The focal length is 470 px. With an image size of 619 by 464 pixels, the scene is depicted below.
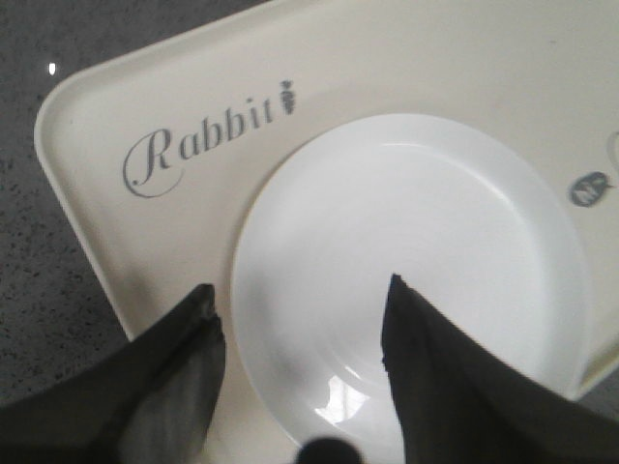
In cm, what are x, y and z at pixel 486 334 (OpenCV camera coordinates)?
(9.1, 6.5, 24.8)

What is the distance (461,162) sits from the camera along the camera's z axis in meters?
0.263

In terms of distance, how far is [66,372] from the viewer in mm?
211

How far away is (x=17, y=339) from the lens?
21.0 centimetres

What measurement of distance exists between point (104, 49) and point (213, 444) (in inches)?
7.91

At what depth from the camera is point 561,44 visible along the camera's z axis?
30.9cm

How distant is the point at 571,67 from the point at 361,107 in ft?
0.483

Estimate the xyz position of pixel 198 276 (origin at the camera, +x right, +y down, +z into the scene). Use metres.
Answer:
(-0.054, 0.032, 0.229)

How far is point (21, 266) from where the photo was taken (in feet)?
0.713

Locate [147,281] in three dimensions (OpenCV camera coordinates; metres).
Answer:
(-0.077, 0.034, 0.225)

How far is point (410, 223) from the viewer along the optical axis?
25.4 cm

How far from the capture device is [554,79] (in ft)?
0.989

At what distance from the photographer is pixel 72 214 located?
21.6 centimetres

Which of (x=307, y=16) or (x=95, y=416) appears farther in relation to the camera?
(x=307, y=16)

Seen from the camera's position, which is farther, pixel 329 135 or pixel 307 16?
pixel 307 16

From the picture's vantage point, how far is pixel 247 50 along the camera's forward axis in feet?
0.859

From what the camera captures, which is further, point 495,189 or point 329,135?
point 495,189

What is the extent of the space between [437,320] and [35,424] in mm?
73

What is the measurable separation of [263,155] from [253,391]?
11.7cm

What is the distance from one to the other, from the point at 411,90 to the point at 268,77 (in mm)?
84

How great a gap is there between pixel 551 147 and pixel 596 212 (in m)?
0.046

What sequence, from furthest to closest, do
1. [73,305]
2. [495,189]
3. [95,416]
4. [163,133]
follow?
1. [495,189]
2. [163,133]
3. [73,305]
4. [95,416]

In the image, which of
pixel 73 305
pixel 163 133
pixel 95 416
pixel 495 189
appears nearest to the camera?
pixel 95 416
